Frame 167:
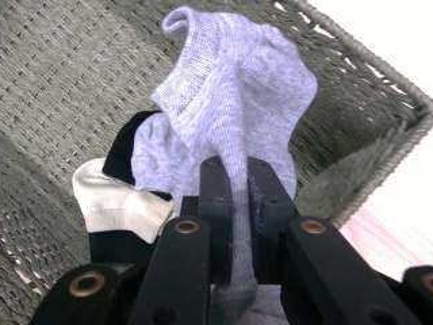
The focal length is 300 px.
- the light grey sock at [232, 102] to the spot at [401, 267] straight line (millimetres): 254
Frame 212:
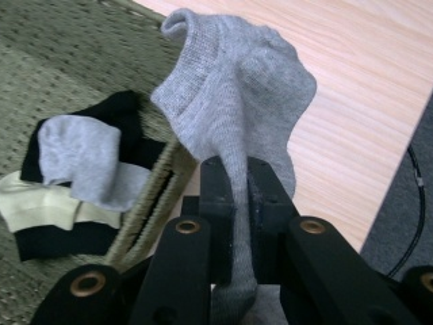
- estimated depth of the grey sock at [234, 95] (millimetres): 115
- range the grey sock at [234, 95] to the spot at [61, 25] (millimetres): 290
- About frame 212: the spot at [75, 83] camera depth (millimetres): 324
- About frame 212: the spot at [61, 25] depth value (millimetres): 311
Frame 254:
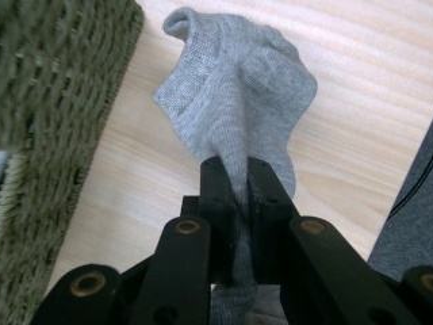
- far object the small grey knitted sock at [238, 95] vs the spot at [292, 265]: small grey knitted sock at [238, 95]
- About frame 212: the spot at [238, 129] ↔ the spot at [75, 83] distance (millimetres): 283
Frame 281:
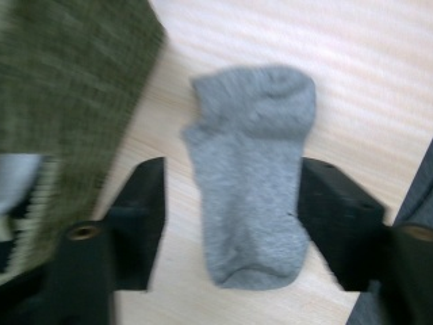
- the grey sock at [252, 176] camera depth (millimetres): 193
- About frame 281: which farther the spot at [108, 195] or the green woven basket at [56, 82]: spot at [108, 195]
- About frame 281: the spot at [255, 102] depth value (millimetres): 174
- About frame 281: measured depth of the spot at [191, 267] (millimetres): 199
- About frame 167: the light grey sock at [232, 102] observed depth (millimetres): 114
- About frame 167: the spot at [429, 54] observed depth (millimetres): 279
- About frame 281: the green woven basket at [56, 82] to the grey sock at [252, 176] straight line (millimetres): 125
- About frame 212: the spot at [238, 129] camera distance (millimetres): 108
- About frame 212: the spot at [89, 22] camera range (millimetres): 269
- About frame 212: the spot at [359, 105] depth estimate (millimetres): 312
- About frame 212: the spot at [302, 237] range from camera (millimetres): 70
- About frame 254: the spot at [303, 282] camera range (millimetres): 65
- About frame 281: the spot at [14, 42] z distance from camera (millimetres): 84
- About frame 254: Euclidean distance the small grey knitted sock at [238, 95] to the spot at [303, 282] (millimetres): 75
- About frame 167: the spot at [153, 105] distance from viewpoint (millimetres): 282
